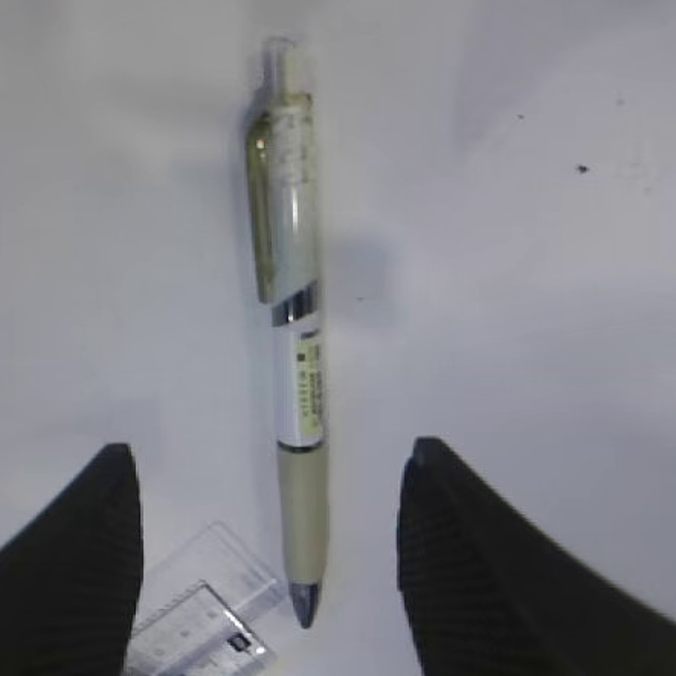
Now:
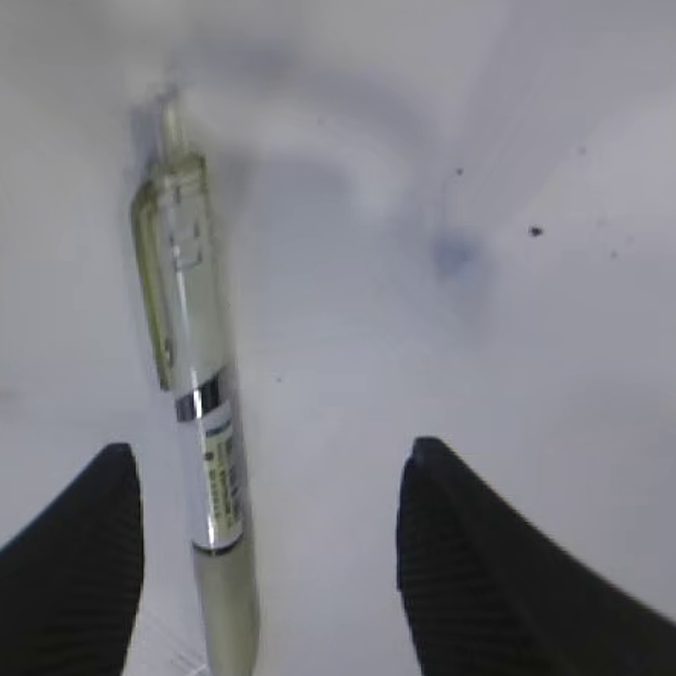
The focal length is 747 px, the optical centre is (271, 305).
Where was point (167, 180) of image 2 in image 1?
[281, 110]
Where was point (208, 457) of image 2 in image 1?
[300, 358]
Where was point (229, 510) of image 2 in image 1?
[315, 411]
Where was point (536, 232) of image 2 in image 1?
[582, 169]
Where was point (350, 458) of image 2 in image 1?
[417, 371]
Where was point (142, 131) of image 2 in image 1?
[263, 78]
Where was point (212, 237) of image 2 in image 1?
[314, 166]
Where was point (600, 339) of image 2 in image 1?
[632, 260]
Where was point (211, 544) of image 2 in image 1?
[296, 441]
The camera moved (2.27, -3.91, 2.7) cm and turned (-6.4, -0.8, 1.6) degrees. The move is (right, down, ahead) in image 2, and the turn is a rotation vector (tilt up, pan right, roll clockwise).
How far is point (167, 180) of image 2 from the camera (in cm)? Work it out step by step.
In image 1: (281, 110)
Lens distortion: small
With the camera's turn undone = (281, 110) rotated by (6.4, 0.8, -1.6) degrees = (285, 17)
Shift in y = 17 - 180 = -163 px
Pixels from centre = 17 - 305 = -288 px
Depth = (focal length · move down - pixels from centre · move ahead) / shift = (747 · (-3.91) - (-288) · 2.7) / (-163) = (-2920.77 - (-777.6)) / (-163) = -2143.17 / (-163) = 13.1 cm
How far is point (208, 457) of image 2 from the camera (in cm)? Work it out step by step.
In image 1: (300, 358)
Lens distortion: small
With the camera's turn undone = (300, 358) rotated by (6.4, 0.8, -1.6) degrees = (311, 273)
Shift in y = 273 - 457 = -184 px
Pixels from centre = 273 - 305 = -32 px
Depth = (focal length · move down - pixels from centre · move ahead) / shift = (747 · (-3.91) - (-32) · 2.7) / (-184) = (-2920.77 - (-86.4)) / (-184) = -2834.37 / (-184) = 15.4 cm
